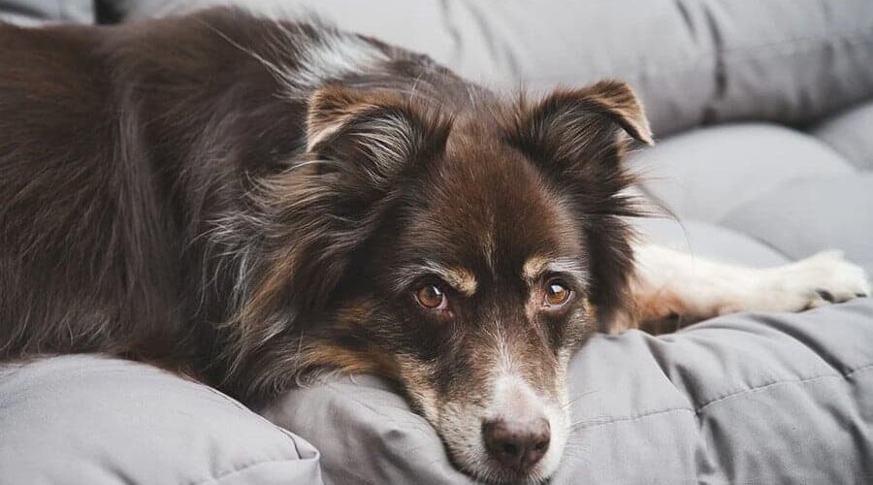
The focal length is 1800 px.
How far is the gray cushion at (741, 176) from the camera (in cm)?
139.6
